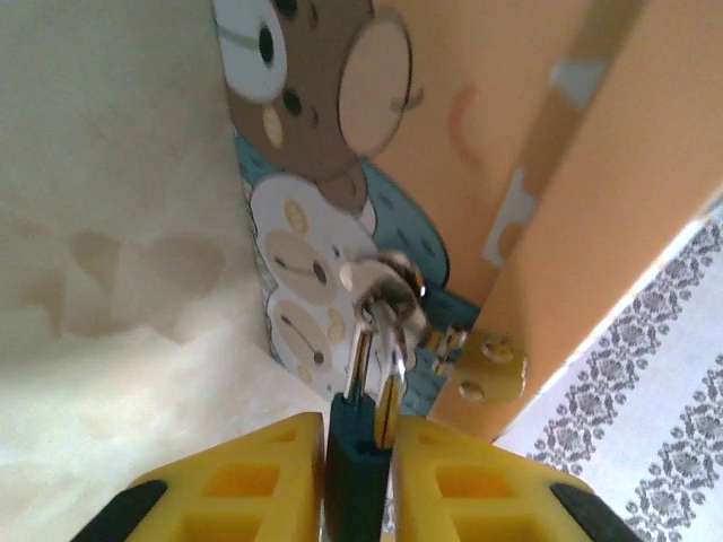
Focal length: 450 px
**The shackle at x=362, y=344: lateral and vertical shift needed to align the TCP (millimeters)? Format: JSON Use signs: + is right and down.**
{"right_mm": 1, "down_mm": -24}

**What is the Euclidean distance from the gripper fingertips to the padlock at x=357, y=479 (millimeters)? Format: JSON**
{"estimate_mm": 19}

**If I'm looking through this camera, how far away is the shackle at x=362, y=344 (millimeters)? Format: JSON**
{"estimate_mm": 82}

